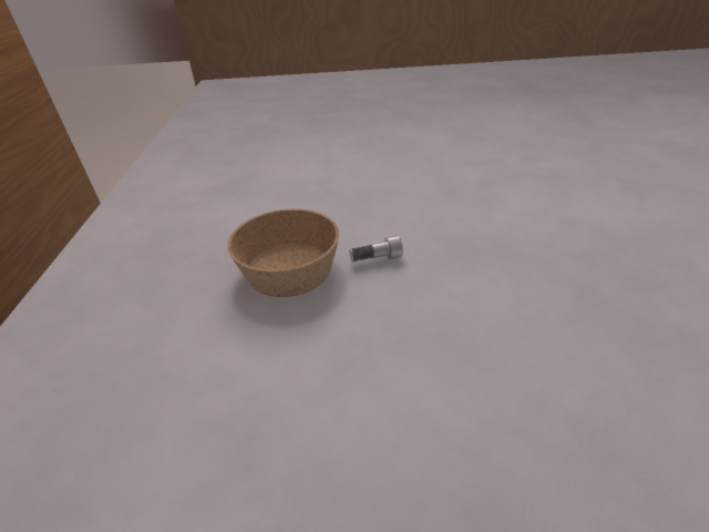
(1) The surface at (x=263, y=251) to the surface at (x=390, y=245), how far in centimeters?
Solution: 9.3 cm
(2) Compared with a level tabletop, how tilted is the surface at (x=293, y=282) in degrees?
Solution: 74°
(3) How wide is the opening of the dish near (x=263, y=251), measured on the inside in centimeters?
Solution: 6.8 cm
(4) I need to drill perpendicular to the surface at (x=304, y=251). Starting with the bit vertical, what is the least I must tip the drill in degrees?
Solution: 0°
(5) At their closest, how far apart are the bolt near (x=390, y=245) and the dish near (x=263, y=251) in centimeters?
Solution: 1.0 cm
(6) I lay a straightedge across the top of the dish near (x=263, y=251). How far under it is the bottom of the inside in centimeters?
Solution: 2.4 cm
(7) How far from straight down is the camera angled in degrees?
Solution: 52°
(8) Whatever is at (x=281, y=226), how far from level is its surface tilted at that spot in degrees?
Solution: 75°
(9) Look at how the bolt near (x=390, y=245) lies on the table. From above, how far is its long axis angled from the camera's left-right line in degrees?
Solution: 16°
